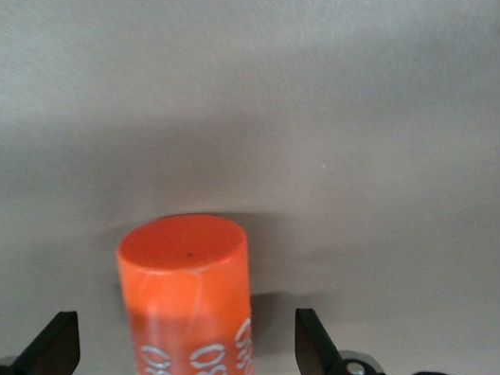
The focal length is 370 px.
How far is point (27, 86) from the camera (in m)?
0.139
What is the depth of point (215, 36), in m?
0.132
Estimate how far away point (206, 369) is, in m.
0.124
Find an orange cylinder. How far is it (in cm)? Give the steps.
Position in the image: (183, 264)
Opposite edges: (128, 313), (249, 306)
Size in pixels = sqrt((249 - 128)**2 + (313 - 306)**2) = 121 px
Physical size ~ 4.3 cm
Depth = focal length * physical size / size in pixels = 370 * 4.3 / 121 = 13.1 cm
